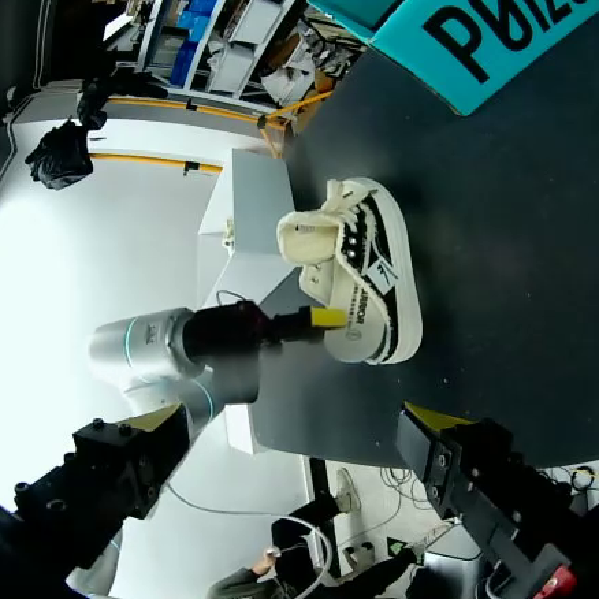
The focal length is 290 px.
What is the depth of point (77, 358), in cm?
126.7
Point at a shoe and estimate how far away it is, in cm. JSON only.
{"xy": [363, 276], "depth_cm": 29.7}
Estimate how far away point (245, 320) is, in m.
0.316
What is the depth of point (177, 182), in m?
1.817
